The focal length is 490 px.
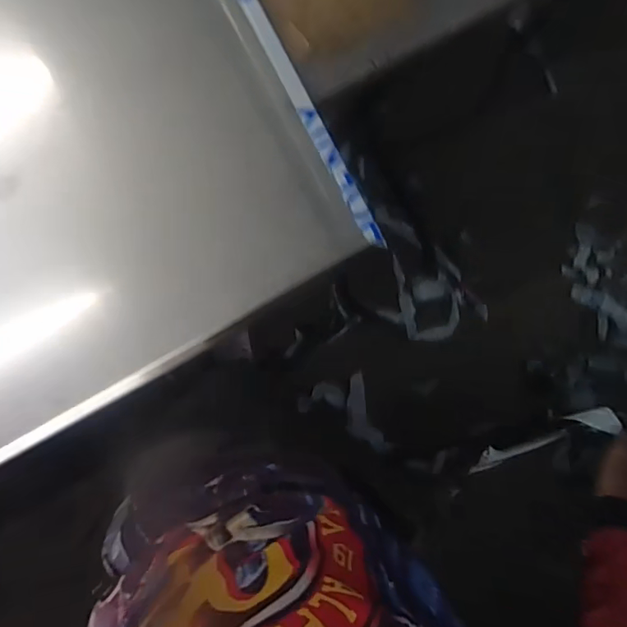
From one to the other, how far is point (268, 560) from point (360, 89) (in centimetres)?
126.4

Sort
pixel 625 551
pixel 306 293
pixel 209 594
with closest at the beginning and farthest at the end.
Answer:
pixel 209 594, pixel 625 551, pixel 306 293

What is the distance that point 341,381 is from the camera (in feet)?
4.686

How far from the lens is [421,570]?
0.428 metres

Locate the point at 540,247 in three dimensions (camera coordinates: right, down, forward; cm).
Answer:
(68.3, -19.9, 150.1)

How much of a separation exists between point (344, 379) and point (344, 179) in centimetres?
92.1

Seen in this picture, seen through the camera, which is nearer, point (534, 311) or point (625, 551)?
point (625, 551)

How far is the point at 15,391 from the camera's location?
0.614 metres

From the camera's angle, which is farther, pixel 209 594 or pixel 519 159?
pixel 519 159

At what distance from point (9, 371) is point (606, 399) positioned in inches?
63.89

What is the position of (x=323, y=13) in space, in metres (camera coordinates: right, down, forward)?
(0.012, -0.369, 0.600)

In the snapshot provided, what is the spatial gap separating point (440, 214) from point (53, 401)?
3.817 ft

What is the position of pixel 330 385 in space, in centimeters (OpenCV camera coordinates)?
(4.9, 20.7, 142.6)

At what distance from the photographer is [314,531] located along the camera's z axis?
37.9 centimetres

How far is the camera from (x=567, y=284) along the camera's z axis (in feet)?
4.992

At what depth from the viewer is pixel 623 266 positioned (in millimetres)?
1554

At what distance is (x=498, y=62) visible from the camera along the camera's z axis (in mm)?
1263

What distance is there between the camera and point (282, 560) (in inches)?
13.56

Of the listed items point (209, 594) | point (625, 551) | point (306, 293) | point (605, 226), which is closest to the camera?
point (209, 594)

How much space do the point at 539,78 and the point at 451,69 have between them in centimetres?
27.3

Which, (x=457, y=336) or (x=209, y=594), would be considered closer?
(x=209, y=594)

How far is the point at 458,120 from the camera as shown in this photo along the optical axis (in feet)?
4.457

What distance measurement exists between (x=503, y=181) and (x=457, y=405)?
682 millimetres
